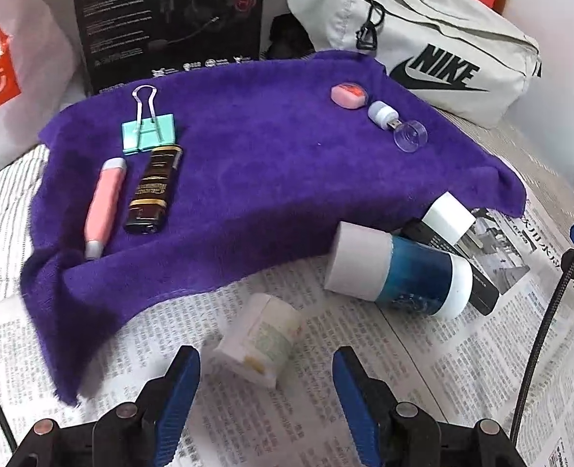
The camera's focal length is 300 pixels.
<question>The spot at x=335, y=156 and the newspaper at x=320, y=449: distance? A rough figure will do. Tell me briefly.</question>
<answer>Just about 20 cm.</answer>
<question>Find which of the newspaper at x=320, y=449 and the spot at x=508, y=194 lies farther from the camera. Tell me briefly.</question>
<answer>The spot at x=508, y=194.</answer>
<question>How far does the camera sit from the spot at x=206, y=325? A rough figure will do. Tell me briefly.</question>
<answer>Close to 14 cm.</answer>
